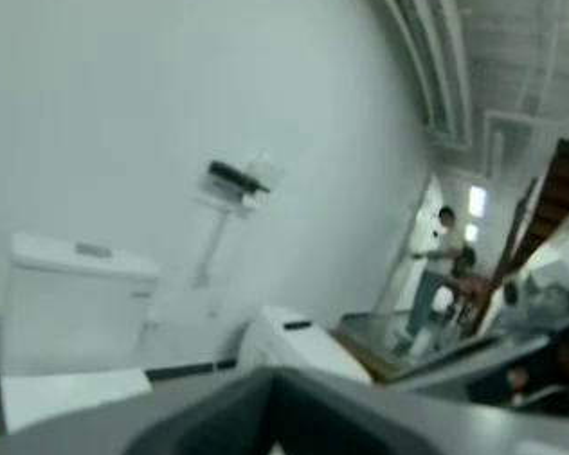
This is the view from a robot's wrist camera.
(1) How far is the point at column 501, row 268 from me, looking through this camera? Tell me briefly.
Solution: I'd say 304 centimetres.
(2) How far is the point at column 53, row 184 from me, looking through this camera? Tell me briefly.
Solution: I'd say 67 centimetres.
(3) How far is the point at column 510, row 238 from me, looking through this camera? Tell me briefly.
Solution: I'd say 312 centimetres.
(4) How far is the point at column 159, row 107 from me, looking through this camera? Tell me briefly.
Solution: I'd say 84 centimetres.
(5) How far is the point at column 411, row 92 from me, looking through this camera? Tell me briefly.
Solution: I'd say 225 centimetres.
(6) How far is the point at column 487, row 310 from me, looking through this camera? Tell me briefly.
Solution: I'd say 299 centimetres.
(7) So how far is the point at column 488, row 245 from the point at column 487, row 310? Tell me briefly.
Solution: 156 centimetres
(8) How far off is the point at column 488, row 245 from whoever took this picture? Tell me briefly.
Solution: Estimated at 404 centimetres.
